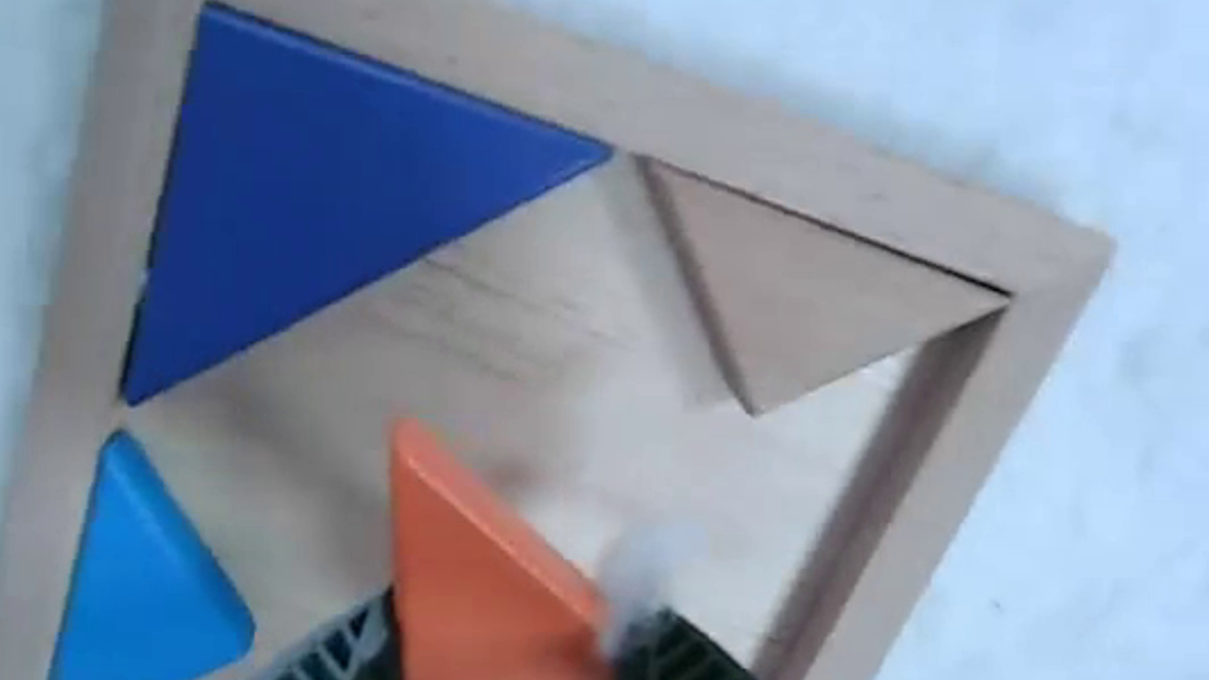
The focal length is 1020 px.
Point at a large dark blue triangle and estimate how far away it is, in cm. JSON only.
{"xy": [335, 164], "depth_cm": 12.0}
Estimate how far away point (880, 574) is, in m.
0.14
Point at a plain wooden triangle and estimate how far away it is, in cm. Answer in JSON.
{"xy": [787, 292], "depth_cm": 12.9}
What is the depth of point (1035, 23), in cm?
12.7
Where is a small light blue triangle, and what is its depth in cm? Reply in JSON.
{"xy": [139, 599], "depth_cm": 13.9}
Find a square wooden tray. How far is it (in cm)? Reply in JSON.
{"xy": [1037, 340], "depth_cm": 13.3}
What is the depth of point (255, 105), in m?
0.12
